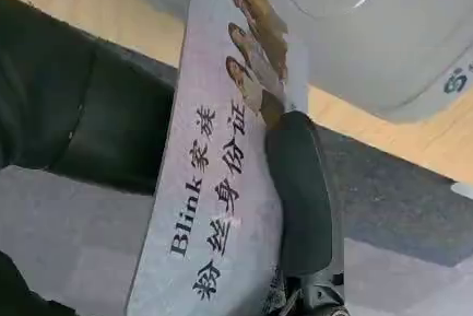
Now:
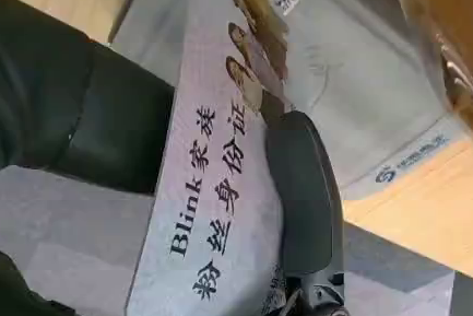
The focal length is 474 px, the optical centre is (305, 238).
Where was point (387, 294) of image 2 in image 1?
[428, 269]
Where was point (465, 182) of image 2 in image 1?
out of view
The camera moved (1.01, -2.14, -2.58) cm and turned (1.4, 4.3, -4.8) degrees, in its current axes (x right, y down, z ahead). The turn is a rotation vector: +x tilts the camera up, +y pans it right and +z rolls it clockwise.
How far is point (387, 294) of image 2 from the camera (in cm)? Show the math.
In image 1: (428, 269)
Lens distortion: small
Without the rotation = (428, 269) rotated by (-1.4, -4.3, 4.8) degrees = (388, 289)
Disparity in y = 289 - 294 = -5 px, too small to triangulate
Depth ≈ 211.2 cm
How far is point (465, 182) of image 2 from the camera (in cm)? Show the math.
In image 1: out of view, so can't triangulate
Depth ≈ 26.5 cm
